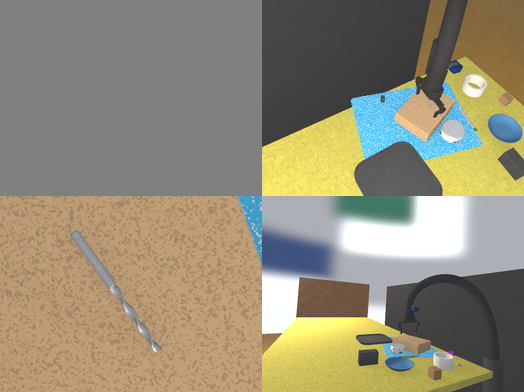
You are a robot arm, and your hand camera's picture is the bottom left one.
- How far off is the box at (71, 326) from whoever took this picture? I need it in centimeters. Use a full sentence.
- The box at (71, 326) lies at roughly 18.9 centimetres from the camera.
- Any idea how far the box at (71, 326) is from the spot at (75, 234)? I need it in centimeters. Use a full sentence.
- The actual distance between the box at (71, 326) and the spot at (75, 234) is close to 4.0 centimetres.
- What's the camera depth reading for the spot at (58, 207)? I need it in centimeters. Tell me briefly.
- The spot at (58, 207) is at a depth of 18.2 centimetres.
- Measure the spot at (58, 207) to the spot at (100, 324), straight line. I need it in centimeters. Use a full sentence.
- The estimated distance from the spot at (100, 324) to the spot at (58, 207) is 5.3 centimetres.
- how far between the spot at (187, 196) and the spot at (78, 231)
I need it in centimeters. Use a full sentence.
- Measured point to point, the spot at (187, 196) and the spot at (78, 231) are 4.8 centimetres apart.
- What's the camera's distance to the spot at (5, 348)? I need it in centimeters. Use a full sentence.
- From where the picture was taken, the spot at (5, 348) is about 19.2 centimetres away.
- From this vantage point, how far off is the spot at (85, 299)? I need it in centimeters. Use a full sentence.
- The spot at (85, 299) has a depth from the camera of 18.7 centimetres.
